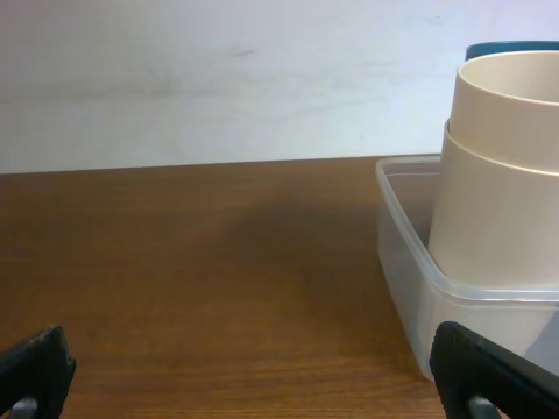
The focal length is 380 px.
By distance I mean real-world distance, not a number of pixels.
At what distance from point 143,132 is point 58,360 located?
565mm

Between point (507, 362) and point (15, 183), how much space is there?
2.313 ft

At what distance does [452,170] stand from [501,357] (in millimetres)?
151

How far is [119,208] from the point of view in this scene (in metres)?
0.50

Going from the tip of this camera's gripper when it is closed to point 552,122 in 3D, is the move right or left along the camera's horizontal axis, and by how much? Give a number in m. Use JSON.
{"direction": "right", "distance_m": 0.117}

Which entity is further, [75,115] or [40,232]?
[75,115]

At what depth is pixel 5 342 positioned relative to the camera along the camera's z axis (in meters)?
0.30

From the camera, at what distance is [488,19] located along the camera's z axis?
54.6 cm

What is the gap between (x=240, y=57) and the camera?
0.55 m

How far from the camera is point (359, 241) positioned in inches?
16.46

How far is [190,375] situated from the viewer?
27.8 centimetres

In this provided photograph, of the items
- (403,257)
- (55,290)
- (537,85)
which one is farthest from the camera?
(55,290)

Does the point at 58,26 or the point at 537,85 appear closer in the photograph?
the point at 537,85

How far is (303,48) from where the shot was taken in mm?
553

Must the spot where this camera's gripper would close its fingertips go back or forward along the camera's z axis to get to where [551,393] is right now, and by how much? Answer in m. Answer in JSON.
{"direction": "back", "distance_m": 0.032}

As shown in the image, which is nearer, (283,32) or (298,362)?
(298,362)

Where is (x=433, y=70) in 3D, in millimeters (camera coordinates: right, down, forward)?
(229, -208, 577)

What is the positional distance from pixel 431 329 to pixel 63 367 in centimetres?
22.5

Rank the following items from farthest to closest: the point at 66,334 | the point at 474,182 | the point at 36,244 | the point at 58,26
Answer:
the point at 58,26, the point at 36,244, the point at 66,334, the point at 474,182

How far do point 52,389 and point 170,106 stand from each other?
55.3cm

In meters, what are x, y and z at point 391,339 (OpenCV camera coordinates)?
(0.088, 0.103, 0.305)

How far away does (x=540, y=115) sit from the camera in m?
0.16

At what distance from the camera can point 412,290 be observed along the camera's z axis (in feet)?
0.88

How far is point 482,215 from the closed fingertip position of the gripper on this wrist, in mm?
156

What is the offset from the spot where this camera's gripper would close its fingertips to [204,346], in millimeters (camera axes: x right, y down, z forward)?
(-54, 76, 206)

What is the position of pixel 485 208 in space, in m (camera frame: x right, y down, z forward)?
(0.103, 0.000, 0.197)

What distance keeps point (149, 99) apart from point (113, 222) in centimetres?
21.7
